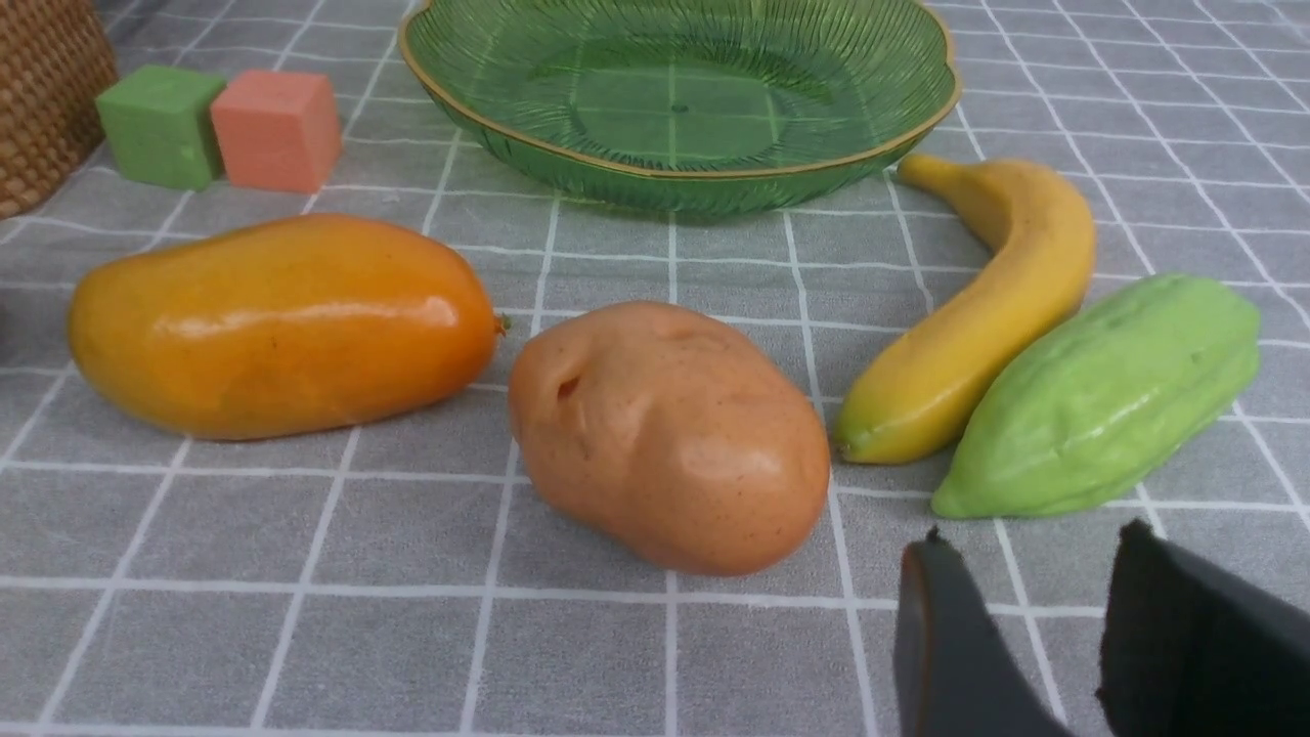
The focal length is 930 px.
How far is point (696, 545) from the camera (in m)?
0.222
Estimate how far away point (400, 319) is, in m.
0.260
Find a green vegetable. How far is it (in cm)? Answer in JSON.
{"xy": [1106, 394], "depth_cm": 25.8}
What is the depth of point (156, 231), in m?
0.357
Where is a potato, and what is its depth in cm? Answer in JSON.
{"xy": [664, 435], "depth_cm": 21.8}
